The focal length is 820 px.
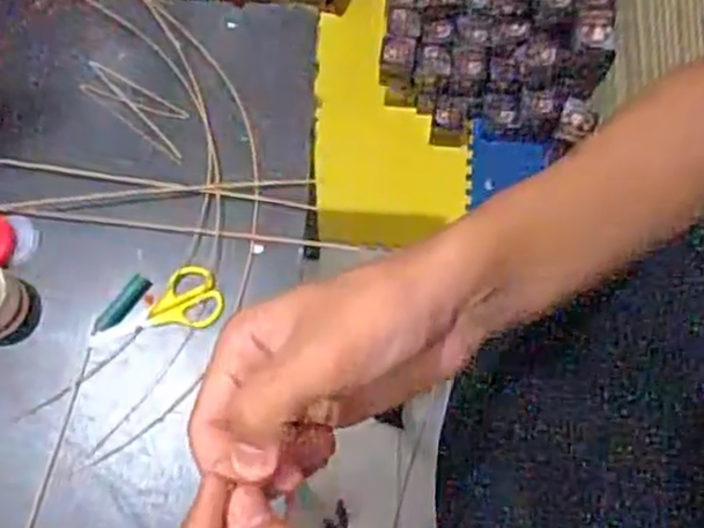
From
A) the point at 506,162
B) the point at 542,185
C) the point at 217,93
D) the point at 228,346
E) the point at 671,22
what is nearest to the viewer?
the point at 228,346

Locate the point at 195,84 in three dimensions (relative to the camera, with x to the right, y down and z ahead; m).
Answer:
(-0.142, -0.162, 0.752)

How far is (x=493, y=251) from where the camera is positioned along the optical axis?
355 millimetres

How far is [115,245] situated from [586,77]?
37.74 inches

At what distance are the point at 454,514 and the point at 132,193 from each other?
0.400m

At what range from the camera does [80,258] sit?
72.3 centimetres

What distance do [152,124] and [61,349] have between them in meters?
0.222

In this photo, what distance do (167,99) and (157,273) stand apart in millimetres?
166

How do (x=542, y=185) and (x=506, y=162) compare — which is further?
(x=506, y=162)

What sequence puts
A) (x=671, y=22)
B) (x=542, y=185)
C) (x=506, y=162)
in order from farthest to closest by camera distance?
1. (x=506, y=162)
2. (x=671, y=22)
3. (x=542, y=185)

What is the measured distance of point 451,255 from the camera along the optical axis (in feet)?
1.121

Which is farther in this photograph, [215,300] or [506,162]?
[506,162]

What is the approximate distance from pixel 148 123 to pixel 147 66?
56mm

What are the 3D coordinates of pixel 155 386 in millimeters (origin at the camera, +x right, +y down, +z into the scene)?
(-168, 105, 692)

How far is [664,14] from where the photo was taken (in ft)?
4.303

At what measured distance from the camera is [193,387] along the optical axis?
689 mm

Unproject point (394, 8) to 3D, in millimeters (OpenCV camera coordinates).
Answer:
(76, -456, 1486)

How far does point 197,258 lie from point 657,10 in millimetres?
942

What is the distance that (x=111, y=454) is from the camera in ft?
2.198

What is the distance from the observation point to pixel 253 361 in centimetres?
32.7

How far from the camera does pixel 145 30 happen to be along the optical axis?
2.553 ft

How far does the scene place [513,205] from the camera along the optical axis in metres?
0.375

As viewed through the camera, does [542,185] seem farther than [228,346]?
Yes
